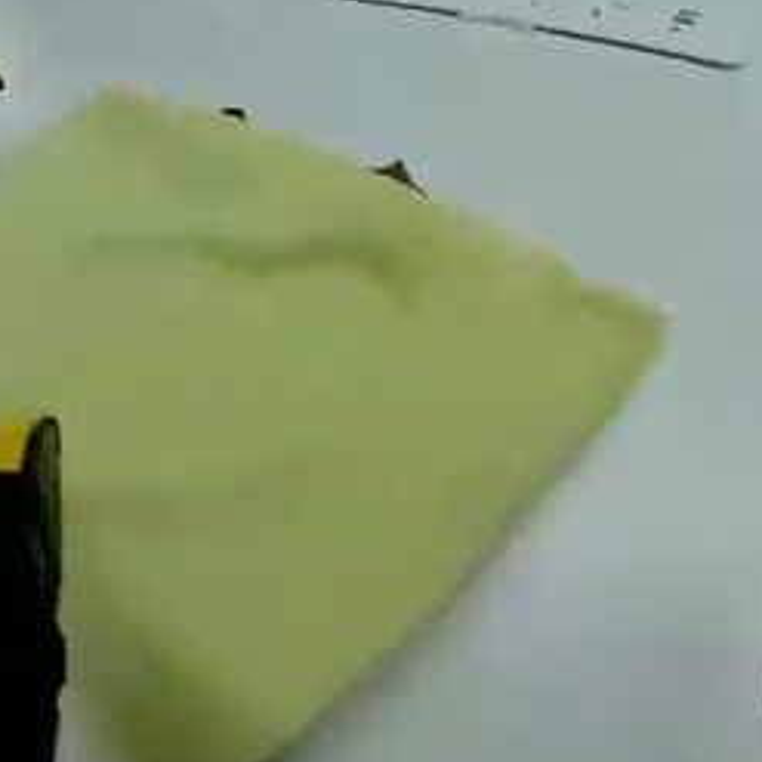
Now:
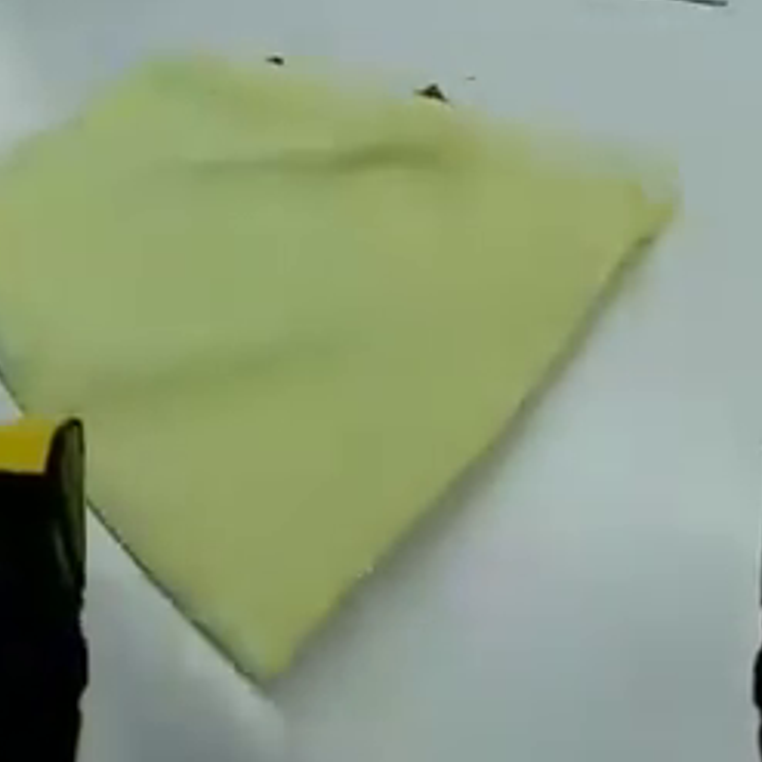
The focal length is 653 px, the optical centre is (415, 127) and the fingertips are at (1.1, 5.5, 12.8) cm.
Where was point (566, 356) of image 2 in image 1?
[549, 482]
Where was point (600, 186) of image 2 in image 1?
[580, 310]
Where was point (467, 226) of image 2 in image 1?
[435, 341]
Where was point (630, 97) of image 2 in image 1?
[621, 188]
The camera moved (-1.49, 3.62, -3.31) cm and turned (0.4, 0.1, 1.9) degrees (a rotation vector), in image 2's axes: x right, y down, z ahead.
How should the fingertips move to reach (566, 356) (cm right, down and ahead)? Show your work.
In image 1: (549, 482)
Lens distortion: too large to triangulate
Depth ≈ 18.2 cm
Right of the camera ≈ 4.5 cm
Down from the camera ≈ 6.8 cm
Offset = (right, down, depth) − fingertips = (4.5, 6.8, 18.2) − (1.1, 5.5, 12.8) = (3.4, 1.3, 5.4) cm
Would the fingertips close on that exact spot? no
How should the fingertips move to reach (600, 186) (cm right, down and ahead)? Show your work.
In image 1: (580, 310)
Lens distortion: small
With the camera's turn undone = (580, 310) rotated by (-0.4, -0.1, -1.9) degrees = (585, 309)
Shift in y = 309 − 186 = 123 px
Pixels from centre = 309 − 127 = 182 px
Depth = (focal length × move down − pixels from centre × move ahead) ÷ shift = (653 × 3.62 − 182 × (-3.31)) ÷ 123 = (2363.86 − (-602.42)) ÷ 123 = 2966.28 ÷ 123 = 24.1 cm
Right of the camera ≈ 7.0 cm
Down from the camera ≈ 2.2 cm
Offset = (right, down, depth) − fingertips = (7.0, 2.2, 24.1) − (1.1, 5.5, 12.8) = (5.9, -3.3, 11.3) cm
Would the fingertips close on that exact spot? no
